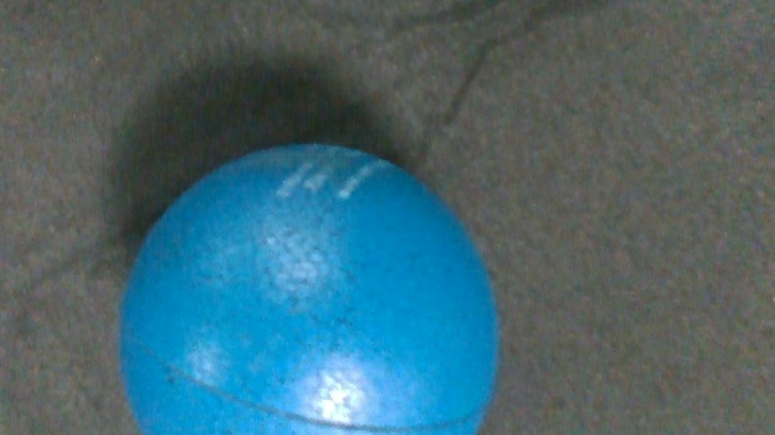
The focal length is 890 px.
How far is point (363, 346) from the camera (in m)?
0.120
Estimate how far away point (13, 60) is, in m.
0.183
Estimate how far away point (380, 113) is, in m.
0.181
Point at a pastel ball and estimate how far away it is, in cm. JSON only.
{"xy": [309, 315], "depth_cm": 11.9}
